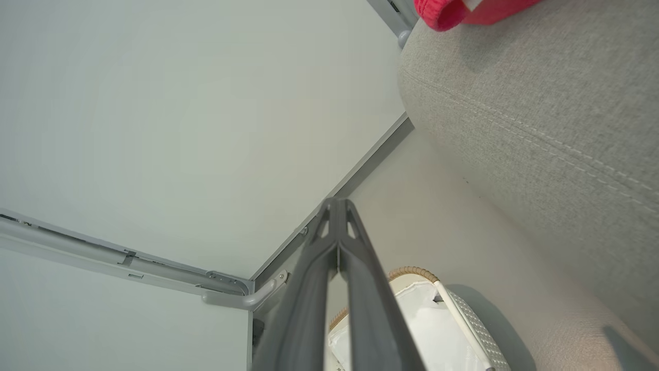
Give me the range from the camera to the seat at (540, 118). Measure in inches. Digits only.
6.8

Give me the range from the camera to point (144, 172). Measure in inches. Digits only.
25.9

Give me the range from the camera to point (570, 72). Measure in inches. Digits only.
6.2

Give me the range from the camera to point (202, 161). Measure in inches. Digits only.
26.5

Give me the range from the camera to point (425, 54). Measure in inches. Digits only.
11.9

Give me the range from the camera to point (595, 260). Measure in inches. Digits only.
6.6

